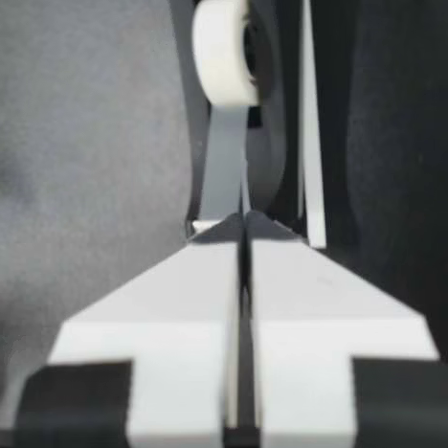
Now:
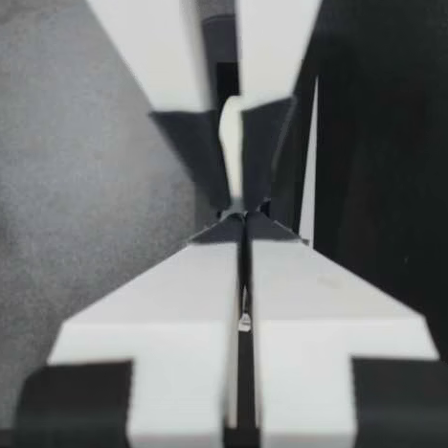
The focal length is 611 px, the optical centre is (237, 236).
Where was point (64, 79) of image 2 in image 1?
[68, 31]
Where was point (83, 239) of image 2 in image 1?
[97, 189]
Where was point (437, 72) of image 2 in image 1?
out of view
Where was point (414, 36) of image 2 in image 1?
out of view
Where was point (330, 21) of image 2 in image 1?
out of view
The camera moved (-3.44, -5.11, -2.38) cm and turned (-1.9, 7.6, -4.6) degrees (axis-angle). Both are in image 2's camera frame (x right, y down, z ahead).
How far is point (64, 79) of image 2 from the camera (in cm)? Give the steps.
Same point in image 1: (68, 31)
Lens distortion: small
Corrected for the turn = (68, 31) rotated by (1.9, -7.6, 4.6) degrees = (-7, -19)
Disparity in y = -19 − 79 = -98 px
Pixels from centre = -19 − 236 = -255 px
Depth = (focal length × move down − pixels from centre × move ahead) / disparity = (611 × (-5.11) − (-255) × (-2.38)) / (-98) = (-3122.21 − 606.9) / (-98) = -3729.11 / (-98) = 38.1 cm
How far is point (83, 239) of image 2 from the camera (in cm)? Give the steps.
Same point in image 1: (97, 189)
Lens distortion: small
Corrected for the turn = (97, 189) rotated by (1.9, -7.6, 4.6) degrees = (13, 151)
Disparity in y = 151 − 239 = -88 px
Pixels from centre = 151 − 236 = -85 px
Depth = (focal length × move down − pixels from centre × move ahead) / disparity = (611 × (-5.11) − (-85) × (-2.38)) / (-88) = (-3122.21 − 202.3) / (-88) = -3324.51 / (-88) = 37.8 cm
